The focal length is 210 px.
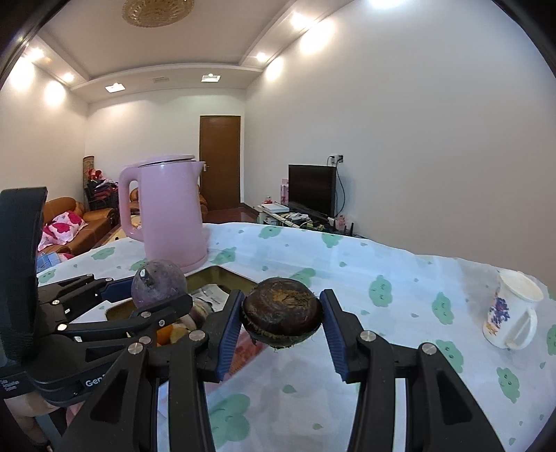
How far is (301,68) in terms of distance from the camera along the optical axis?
1.97 meters

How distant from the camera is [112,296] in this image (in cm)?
13.5

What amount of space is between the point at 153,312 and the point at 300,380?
15.6 centimetres

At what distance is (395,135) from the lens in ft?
3.92

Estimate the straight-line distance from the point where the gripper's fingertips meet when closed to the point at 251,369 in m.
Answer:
0.13

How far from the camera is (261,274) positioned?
1.315 ft

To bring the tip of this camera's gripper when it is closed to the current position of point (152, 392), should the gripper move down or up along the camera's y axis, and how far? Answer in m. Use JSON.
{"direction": "down", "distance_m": 0.020}

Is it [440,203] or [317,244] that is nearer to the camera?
[317,244]

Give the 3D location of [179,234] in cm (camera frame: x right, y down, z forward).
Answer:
(-19.1, -1.0, 37.2)

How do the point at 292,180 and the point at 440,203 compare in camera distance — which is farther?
the point at 292,180

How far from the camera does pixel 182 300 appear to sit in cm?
14.6

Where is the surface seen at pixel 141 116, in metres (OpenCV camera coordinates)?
(-2.755, -2.433, 3.047)

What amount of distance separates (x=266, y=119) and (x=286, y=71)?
88.1cm

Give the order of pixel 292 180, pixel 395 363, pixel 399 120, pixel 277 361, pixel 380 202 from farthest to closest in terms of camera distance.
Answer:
pixel 292 180
pixel 380 202
pixel 399 120
pixel 277 361
pixel 395 363

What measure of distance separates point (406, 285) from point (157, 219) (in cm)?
46.5

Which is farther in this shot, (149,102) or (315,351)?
(149,102)

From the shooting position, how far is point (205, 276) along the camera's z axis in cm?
32.2

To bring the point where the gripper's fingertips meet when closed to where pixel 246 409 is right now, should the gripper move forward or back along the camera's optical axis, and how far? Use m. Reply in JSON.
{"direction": "forward", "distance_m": 0.019}

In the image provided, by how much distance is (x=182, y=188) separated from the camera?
0.35m

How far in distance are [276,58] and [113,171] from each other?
3.60 metres

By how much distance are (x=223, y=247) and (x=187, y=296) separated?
322 mm

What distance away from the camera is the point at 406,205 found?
48.57 inches

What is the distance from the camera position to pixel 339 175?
5.867 ft

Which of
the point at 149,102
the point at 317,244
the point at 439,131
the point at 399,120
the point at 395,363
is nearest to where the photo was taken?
the point at 395,363

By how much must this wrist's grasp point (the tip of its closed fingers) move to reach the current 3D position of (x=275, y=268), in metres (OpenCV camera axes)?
(-0.012, 0.018, 0.280)

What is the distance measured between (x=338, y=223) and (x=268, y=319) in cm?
164.0

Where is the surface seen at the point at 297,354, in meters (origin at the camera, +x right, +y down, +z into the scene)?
(0.019, 0.131, 0.220)
